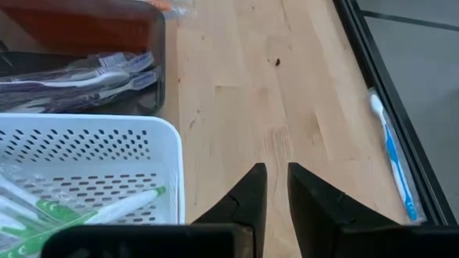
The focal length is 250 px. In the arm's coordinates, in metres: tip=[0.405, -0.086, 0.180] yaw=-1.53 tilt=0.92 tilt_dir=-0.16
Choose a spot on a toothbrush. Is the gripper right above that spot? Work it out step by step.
Toothbrush: pixel (377, 107)
Where the gripper would land: (219, 233)
Error right in the picture ≈ 0.221 m
Error up in the picture ≈ 0.179 m
Picture right, in the arm's axes = (cos(yaw), sin(yaw)) = (cos(-1.53), sin(-1.53)) = (0.041, -0.999)
Picture up, in the arm's axes = (-sin(yaw), cos(yaw)) = (0.999, 0.041)
Move = error right × picture right + error up × picture up = 0.221 × (0.041, -0.999) + 0.179 × (0.999, 0.041) = (0.188, -0.213) m
New position = tip + move = (0.405, -0.086) + (0.188, -0.213) = (0.593, -0.299) m
Distance to move = √(0.188² + (-0.213)²) = 0.284 m
Lined up (within 0.02 m)? 0.284 ≥ 0.02, so no
